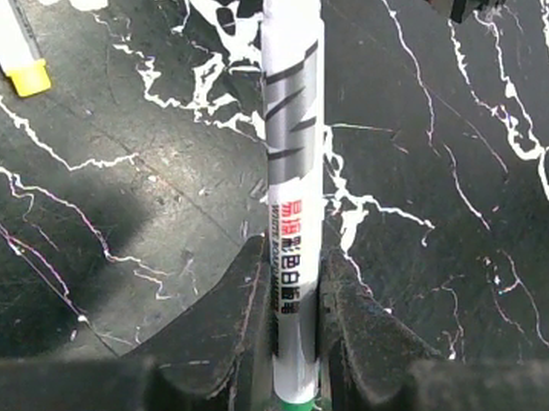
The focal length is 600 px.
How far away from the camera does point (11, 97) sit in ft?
0.551

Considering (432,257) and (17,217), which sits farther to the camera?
(432,257)

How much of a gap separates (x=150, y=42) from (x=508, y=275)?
210 mm

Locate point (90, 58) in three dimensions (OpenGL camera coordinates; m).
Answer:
(-0.054, 0.043, -0.178)

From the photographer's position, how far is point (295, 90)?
93mm

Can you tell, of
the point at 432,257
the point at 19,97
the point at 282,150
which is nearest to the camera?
the point at 282,150

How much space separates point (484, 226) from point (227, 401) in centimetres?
24.1

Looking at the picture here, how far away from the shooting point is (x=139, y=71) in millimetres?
186

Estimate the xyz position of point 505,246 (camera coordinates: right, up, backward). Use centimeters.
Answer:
(11.5, -2.0, -29.3)

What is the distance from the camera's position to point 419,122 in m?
0.251

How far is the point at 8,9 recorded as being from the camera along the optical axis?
0.157 meters

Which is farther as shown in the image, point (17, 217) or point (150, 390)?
point (17, 217)

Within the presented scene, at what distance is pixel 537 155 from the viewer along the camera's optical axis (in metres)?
0.298

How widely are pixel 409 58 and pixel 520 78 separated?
76 mm

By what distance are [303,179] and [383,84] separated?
14.6 centimetres

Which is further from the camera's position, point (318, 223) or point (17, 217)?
point (17, 217)

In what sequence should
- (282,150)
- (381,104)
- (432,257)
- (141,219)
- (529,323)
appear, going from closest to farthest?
(282,150) < (141,219) < (381,104) < (432,257) < (529,323)

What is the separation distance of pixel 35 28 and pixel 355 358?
0.138m

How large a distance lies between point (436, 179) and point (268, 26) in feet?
0.617

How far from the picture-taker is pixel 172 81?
192mm

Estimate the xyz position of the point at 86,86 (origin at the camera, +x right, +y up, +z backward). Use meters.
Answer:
(-0.055, 0.035, -0.178)

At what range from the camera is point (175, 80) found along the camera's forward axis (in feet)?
0.630

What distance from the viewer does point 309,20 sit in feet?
0.285
